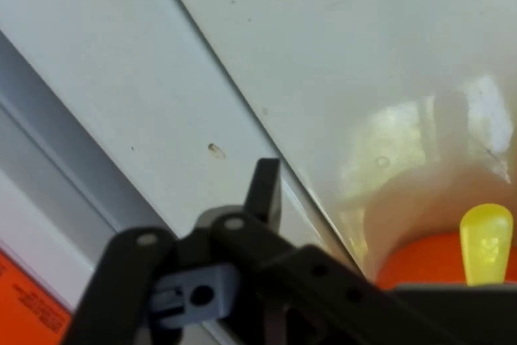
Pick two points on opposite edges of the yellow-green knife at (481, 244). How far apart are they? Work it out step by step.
Real size ≈ 2.2 cm
Opposite edges: (460, 244), (511, 244)
Size in the image = 511 - 460 = 51 px
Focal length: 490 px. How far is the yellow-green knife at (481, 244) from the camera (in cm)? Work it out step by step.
Distance = focal length * real size / size in the image = 490 * 2.2 / 51 = 21.1 cm
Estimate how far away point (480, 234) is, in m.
0.21
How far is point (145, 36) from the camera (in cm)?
23.7
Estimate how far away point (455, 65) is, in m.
0.23
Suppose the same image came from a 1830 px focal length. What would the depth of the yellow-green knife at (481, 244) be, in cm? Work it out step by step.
Distance = focal length * real size / size in the image = 1830 * 2.2 / 51 = 78.9 cm
